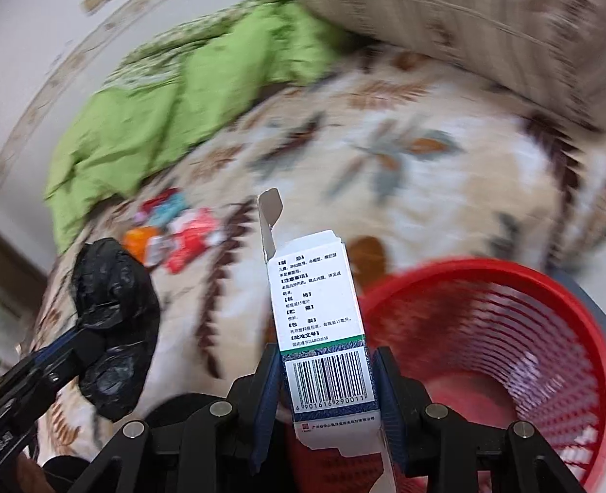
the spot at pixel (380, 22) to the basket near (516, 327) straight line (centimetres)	59.2
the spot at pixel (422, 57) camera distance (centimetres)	49.4
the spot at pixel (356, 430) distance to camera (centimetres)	9.4
